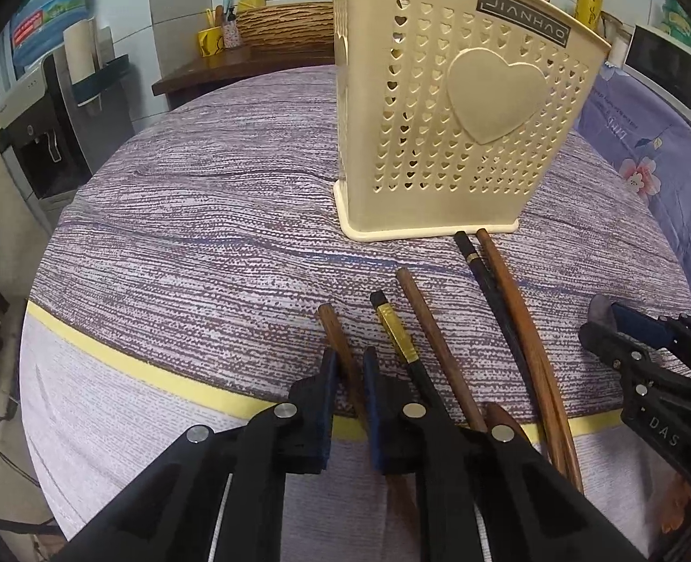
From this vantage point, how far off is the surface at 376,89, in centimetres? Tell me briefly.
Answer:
The surface at 376,89 sits 9.5 centimetres from the camera.
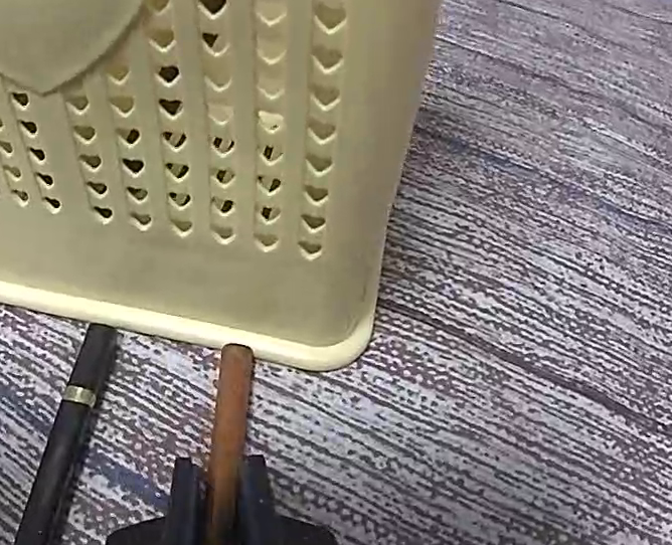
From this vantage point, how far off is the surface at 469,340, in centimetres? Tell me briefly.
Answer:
The surface at 469,340 sits 15.9 centimetres from the camera.
